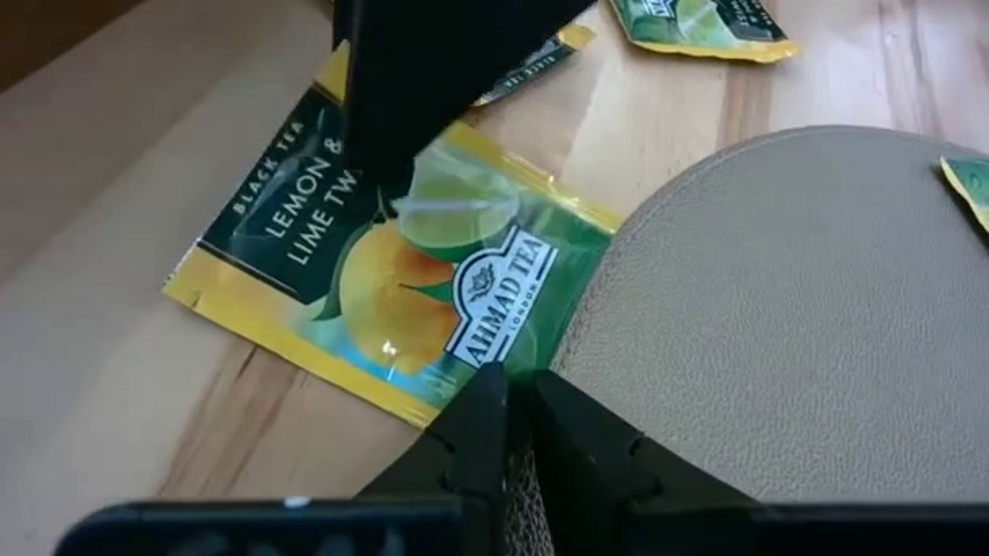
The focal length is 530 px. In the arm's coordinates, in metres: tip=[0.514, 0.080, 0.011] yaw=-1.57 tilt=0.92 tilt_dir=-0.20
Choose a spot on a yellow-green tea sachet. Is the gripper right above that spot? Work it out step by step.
Yellow-green tea sachet: at (403, 261)
Going straight down, the gripper lands at: (520, 390)
Offset right in the picture ≈ -0.028 m
Offset up in the picture ≈ 0.018 m
Picture right, in the arm's axes = (cos(yaw), sin(yaw)) = (cos(-1.57), sin(-1.57)) = (0.001, -1.000)
Picture up, in the arm's axes = (-sin(yaw), cos(yaw)) = (1.000, 0.001)
Move = offset right * picture right + offset up * picture up = -0.028 * (0.001, -1.000) + 0.018 * (1.000, 0.001) = (0.018, 0.028) m
New position = tip + move = (0.514, 0.080) + (0.018, 0.028) = (0.532, 0.108) m
Distance to move = sqrt(0.018^2 + 0.028^2) = 0.033 m
Lined up (within 0.02 m)? 0.033 >= 0.02, so no
